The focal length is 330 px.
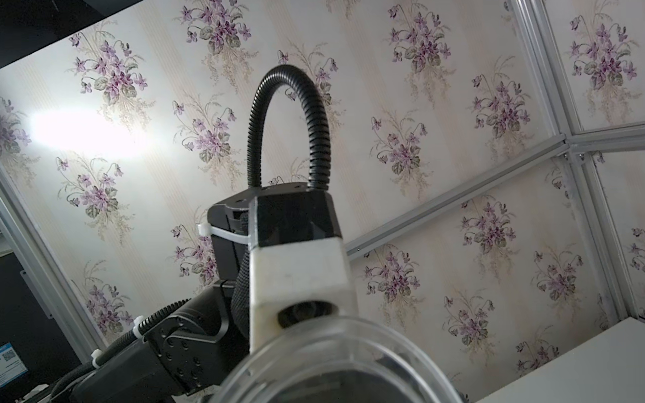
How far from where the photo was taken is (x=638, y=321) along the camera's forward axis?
2.111 ft

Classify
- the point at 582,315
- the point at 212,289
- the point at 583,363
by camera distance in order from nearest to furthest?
the point at 212,289 → the point at 583,363 → the point at 582,315

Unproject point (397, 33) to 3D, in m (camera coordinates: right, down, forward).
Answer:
(0.146, -0.297, 0.645)

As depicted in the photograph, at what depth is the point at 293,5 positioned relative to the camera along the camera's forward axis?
64.0 cm

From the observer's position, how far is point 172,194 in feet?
2.178

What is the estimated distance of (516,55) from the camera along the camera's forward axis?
65.3 centimetres

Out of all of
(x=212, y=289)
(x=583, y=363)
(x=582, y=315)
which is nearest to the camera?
(x=212, y=289)

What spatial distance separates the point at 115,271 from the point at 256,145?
64.0 centimetres

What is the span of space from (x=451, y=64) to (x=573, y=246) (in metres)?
0.452

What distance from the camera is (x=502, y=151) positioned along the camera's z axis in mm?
670

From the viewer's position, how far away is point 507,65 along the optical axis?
0.655 metres

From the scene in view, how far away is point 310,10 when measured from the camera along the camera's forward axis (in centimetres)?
64.0

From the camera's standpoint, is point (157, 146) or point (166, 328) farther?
point (157, 146)

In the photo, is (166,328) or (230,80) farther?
(230,80)

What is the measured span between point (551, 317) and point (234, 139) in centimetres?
76.6

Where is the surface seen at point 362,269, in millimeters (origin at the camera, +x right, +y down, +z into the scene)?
(86, 134, 691)

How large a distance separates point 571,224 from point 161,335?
79.0cm

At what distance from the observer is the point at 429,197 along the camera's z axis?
0.677m

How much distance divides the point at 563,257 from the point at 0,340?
1.184 meters

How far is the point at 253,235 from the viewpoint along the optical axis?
4.13 inches

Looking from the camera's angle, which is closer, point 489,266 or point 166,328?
point 166,328

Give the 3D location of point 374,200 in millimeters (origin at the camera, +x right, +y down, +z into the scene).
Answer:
(108, 0, 676)

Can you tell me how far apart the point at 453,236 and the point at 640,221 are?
1.114 feet
